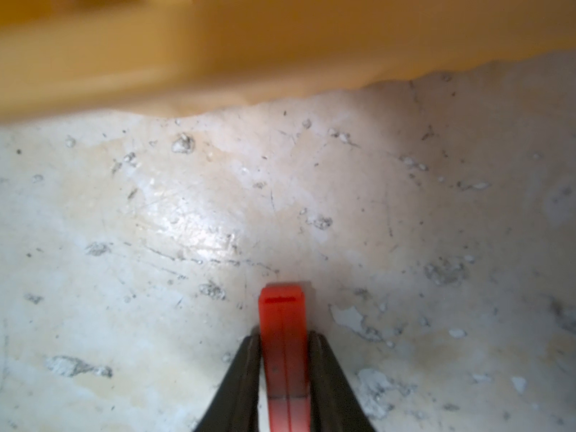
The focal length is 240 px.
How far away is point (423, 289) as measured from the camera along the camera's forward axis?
0.305 ft

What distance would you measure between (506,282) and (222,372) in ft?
0.367

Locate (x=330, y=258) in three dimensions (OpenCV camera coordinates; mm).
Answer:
(15, 14, 89)

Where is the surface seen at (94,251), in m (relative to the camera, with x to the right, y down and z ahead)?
(-0.072, 0.012, 0.086)

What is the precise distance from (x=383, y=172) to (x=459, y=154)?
1.00 inches

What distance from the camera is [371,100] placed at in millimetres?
79

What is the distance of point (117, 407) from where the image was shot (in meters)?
0.099

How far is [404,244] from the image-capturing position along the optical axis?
0.090m

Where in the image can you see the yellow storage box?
(185,55)

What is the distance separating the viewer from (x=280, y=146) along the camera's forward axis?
81 millimetres

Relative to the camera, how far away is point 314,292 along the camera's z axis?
0.300ft

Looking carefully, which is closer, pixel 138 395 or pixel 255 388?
pixel 255 388

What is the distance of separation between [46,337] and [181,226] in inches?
2.86

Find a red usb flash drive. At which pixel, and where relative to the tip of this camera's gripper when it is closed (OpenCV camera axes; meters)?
[283, 318], offset (-0.001, -0.018, -0.015)

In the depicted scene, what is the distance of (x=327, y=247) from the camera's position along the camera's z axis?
8.9 cm

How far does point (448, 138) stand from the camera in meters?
0.083

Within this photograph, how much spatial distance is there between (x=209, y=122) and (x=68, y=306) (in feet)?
0.284
